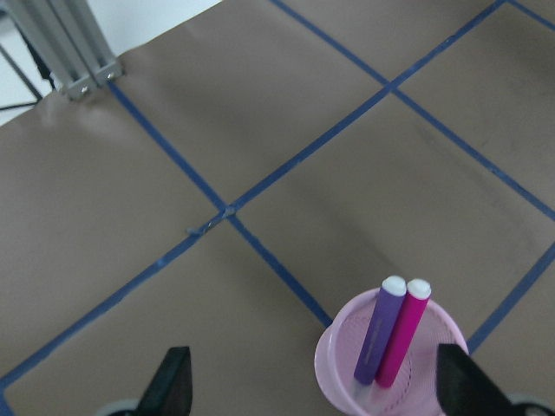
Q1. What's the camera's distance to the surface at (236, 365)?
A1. Roughly 347 mm from the viewpoint.

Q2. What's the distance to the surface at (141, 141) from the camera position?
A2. 402 mm, roughly.

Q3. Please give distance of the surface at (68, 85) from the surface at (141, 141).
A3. They're about 102 mm apart.

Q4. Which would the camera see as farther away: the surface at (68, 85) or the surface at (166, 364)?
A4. the surface at (68, 85)

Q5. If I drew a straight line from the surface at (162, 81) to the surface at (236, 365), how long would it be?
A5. I get 294 mm.

